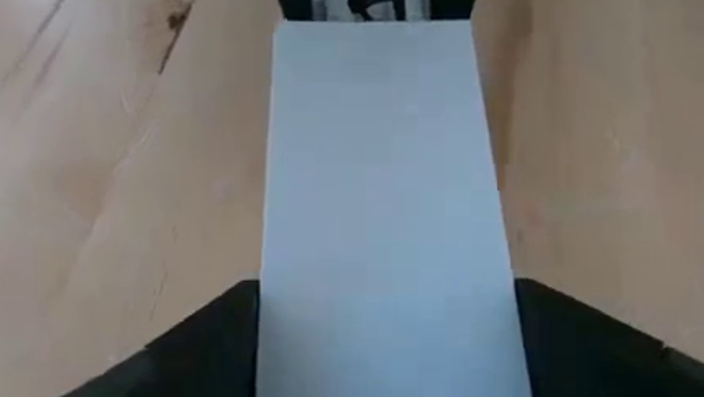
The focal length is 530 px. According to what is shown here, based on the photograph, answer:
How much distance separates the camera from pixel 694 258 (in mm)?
169

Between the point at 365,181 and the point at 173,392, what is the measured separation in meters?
0.06

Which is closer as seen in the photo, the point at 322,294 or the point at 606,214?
the point at 322,294

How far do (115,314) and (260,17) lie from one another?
130mm

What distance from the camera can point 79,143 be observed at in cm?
19.0

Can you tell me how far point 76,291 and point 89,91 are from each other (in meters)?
0.08

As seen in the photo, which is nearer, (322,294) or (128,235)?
(322,294)

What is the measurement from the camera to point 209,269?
16.7 cm

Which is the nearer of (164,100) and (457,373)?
(457,373)

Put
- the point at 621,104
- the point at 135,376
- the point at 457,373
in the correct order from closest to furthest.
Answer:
the point at 135,376, the point at 457,373, the point at 621,104

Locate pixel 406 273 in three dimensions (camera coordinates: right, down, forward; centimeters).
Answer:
(1.0, 1.4, 10.1)

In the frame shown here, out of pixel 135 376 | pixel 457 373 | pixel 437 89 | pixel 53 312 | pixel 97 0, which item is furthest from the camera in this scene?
pixel 97 0

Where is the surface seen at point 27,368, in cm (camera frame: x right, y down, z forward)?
(-9.5, 5.0, 15.1)

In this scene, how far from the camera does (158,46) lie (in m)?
0.21

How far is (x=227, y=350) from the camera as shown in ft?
0.27

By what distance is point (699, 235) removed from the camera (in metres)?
0.17

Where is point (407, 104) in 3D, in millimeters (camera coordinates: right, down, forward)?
(12, -21, 119)

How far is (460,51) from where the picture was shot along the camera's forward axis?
127 mm

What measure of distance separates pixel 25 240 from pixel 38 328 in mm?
32

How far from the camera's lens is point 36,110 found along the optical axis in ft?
0.65

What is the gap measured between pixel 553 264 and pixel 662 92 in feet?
0.28

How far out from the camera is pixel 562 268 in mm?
167

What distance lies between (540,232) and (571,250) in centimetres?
1.1
